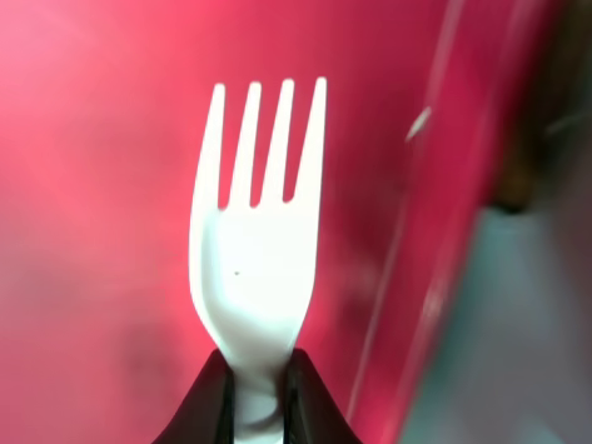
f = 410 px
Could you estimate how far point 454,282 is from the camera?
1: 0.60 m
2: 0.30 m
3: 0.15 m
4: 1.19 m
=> 3
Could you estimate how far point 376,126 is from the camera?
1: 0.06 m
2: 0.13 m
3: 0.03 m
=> 2
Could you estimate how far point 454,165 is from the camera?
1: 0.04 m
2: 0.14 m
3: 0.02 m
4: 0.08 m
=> 2
